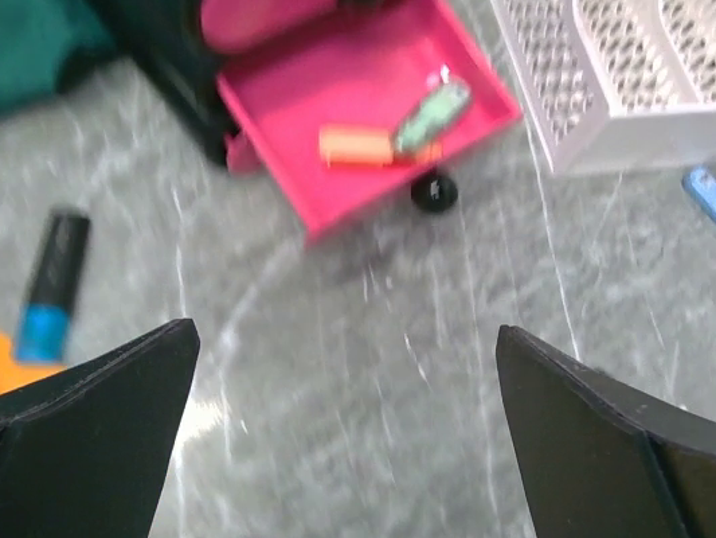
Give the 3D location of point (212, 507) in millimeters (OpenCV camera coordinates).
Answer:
(-88, 145, 319)

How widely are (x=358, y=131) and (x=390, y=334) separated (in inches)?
5.60

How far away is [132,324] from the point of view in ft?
1.149

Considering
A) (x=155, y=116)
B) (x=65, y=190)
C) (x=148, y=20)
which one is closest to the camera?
(x=148, y=20)

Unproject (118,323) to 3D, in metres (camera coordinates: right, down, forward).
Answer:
(-0.158, 0.036, 0.349)

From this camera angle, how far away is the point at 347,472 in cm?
33.8

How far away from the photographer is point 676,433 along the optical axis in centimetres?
7.3

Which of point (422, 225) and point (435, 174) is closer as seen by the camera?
point (435, 174)

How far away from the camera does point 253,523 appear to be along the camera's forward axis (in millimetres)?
319

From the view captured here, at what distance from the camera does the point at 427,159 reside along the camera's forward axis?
1.093ft

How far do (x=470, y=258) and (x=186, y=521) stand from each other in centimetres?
26.6

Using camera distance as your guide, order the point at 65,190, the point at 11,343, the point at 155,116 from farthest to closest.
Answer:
the point at 155,116 > the point at 65,190 > the point at 11,343

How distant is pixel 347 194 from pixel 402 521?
8.32 inches

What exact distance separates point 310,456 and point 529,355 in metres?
0.252

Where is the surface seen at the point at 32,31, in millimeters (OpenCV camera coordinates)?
(-229, -167, 371)

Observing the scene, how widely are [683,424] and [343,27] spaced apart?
35.2 centimetres

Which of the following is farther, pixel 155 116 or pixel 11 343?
pixel 155 116

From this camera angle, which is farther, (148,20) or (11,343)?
(11,343)

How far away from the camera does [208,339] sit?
0.355m

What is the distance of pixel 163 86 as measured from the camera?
36.7cm

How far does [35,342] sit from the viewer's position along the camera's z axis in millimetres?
321

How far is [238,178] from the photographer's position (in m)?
0.402

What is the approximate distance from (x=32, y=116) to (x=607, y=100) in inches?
16.62
